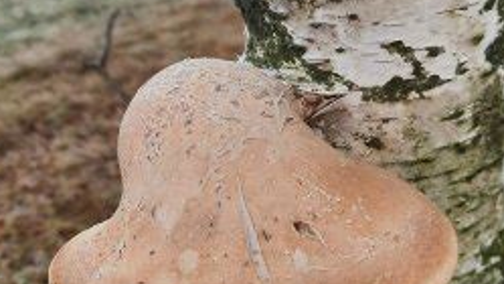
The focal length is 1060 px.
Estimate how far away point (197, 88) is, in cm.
43.5
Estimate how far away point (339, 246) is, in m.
0.414
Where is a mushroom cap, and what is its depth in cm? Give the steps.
Pixel: (247, 234)
Edge pixels: (69, 242), (454, 254)
Size in the image = sqrt((454 - 69)**2 + (254 - 242)**2) = 385 px
Actual size ~ 15.0 cm
Distance from the camera = focal length * actual size / size in the image = 1060 * 15.0 / 385 = 41.3 cm
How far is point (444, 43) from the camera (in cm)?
44.2
